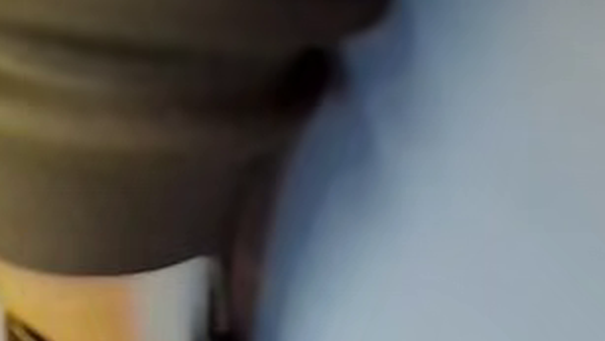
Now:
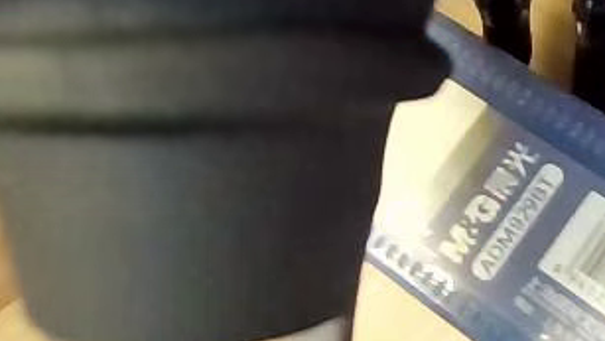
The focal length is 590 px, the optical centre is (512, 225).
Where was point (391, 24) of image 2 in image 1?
on the gripper
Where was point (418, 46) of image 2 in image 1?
on the gripper
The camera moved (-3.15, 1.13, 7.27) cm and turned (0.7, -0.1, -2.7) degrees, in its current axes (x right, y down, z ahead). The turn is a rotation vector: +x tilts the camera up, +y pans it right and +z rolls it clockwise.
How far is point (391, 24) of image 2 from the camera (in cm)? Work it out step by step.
Same point in image 1: it moves with the camera, so can't triangulate
Depth ~ 5.3 cm
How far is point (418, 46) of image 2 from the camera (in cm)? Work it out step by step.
Same point in image 1: it moves with the camera, so can't triangulate
Depth ~ 5.7 cm
